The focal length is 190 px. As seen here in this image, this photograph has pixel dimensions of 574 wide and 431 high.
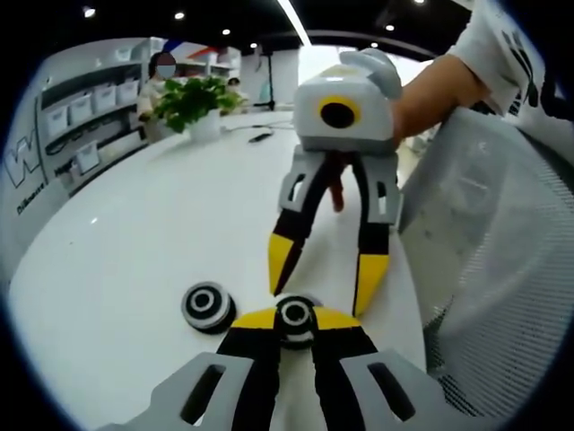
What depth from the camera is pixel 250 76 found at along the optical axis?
3.54 m

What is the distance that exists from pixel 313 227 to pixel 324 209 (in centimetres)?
4.3

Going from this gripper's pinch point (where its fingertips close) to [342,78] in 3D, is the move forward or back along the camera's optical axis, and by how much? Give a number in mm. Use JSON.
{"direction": "back", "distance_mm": 22}

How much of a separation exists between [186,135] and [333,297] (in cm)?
120.5

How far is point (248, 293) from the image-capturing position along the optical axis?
6.10 inches

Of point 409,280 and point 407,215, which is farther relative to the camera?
point 407,215

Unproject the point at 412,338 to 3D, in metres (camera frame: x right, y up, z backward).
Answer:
(0.096, -0.095, -0.109)

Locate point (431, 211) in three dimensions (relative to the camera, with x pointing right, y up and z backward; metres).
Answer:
(0.184, 0.013, -0.202)

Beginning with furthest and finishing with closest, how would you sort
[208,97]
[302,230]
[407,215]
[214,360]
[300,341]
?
[208,97], [407,215], [302,230], [300,341], [214,360]

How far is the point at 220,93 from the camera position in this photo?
1.903 feet

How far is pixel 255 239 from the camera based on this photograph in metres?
0.21

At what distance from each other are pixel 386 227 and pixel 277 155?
375 mm

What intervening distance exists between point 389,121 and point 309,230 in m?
0.11

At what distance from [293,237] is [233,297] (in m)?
0.07

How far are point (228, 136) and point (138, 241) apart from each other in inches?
25.54

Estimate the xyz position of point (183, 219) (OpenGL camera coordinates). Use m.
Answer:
(-0.157, 0.002, -0.244)

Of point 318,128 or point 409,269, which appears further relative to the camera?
point 409,269

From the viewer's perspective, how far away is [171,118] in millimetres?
557

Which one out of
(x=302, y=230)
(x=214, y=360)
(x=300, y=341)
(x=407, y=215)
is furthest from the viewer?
(x=407, y=215)

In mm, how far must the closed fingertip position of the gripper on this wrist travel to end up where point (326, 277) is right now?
58

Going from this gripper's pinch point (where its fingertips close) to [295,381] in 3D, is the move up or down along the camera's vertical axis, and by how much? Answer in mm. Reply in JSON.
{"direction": "down", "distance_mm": 49}

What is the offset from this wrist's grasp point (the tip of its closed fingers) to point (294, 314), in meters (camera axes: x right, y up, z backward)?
(-0.002, -0.007, -0.006)

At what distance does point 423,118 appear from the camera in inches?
7.14

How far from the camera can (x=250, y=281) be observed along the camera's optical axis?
0.542 ft

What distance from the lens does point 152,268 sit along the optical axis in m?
0.17

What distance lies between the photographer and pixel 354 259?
18.3 centimetres
